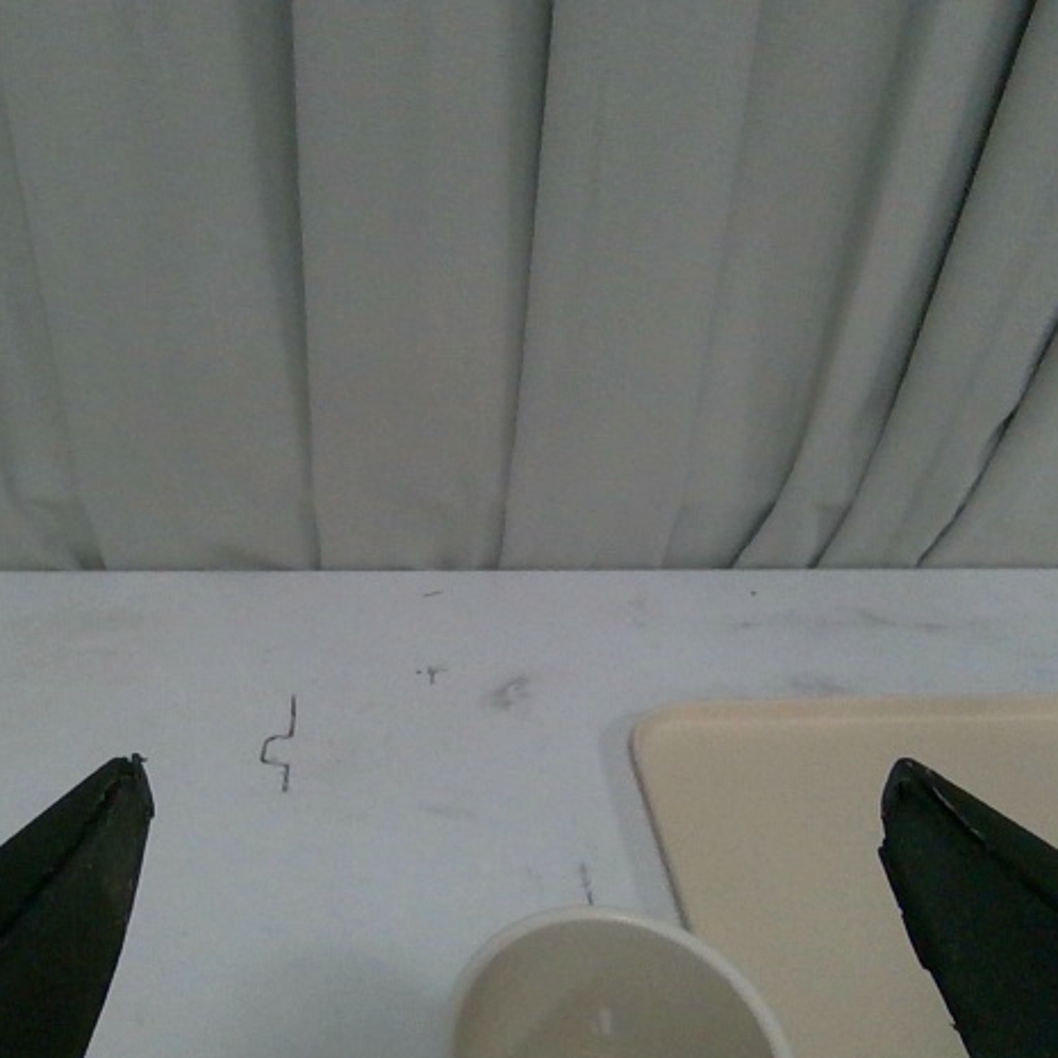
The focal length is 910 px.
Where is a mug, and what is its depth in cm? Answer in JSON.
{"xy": [585, 999], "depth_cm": 30.0}
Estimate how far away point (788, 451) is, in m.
0.555
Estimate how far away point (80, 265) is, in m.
0.469
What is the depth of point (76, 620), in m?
0.560
